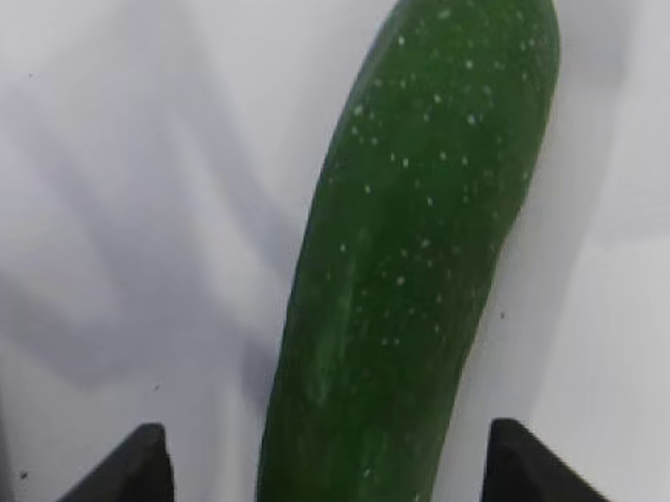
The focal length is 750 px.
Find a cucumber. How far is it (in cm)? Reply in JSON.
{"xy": [402, 328], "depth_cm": 16.5}
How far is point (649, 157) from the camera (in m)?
0.18
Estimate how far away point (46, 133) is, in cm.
25.4
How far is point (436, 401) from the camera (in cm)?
17.5
